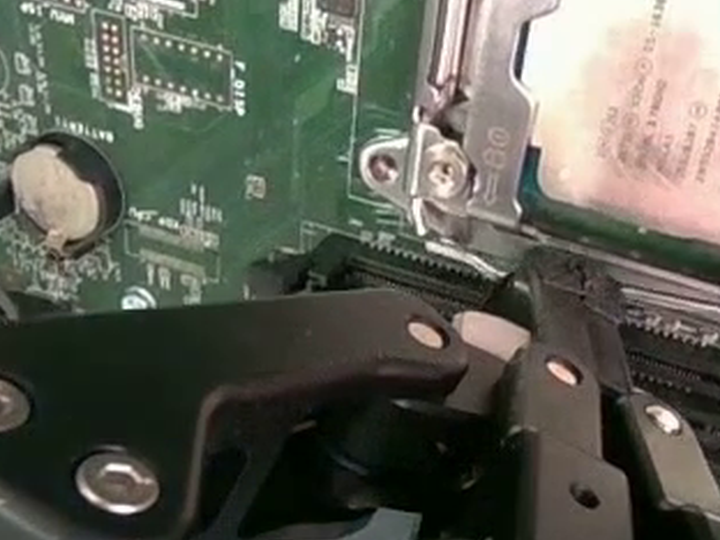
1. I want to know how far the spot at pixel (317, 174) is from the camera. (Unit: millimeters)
Approximately 171 millimeters
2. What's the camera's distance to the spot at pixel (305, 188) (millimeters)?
Approximately 173 millimeters
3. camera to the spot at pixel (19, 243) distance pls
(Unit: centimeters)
Approximately 21.2 centimeters
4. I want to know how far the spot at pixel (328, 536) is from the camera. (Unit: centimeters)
Approximately 10.9 centimeters
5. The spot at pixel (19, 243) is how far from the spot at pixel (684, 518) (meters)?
Approximately 0.163 meters
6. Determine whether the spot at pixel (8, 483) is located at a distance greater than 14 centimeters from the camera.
Nope
